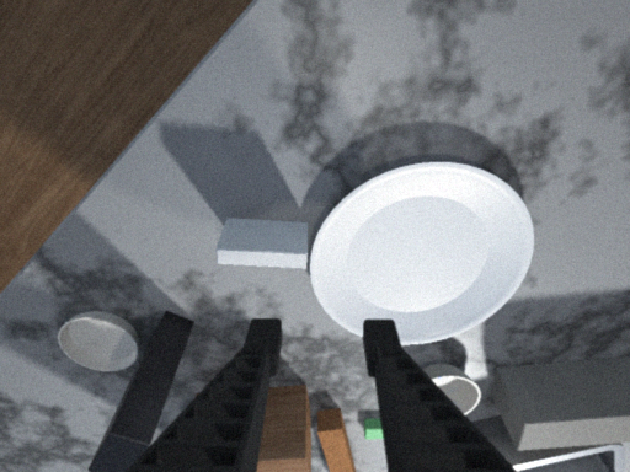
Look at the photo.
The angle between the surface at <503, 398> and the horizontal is 90 deg.
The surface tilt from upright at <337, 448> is 90 deg.
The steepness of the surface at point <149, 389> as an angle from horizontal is 90 deg.
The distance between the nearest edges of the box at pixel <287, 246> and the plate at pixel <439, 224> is 0.4 centimetres.
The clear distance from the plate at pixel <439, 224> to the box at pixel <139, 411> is 9.8 centimetres.
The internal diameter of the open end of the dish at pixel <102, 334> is 5.5 centimetres.
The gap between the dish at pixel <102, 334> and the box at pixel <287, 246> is 11.3 centimetres.
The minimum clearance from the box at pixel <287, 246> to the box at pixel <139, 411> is 8.5 centimetres.
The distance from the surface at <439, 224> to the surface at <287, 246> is 10.1 centimetres.
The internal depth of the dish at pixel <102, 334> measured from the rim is 0.8 centimetres.
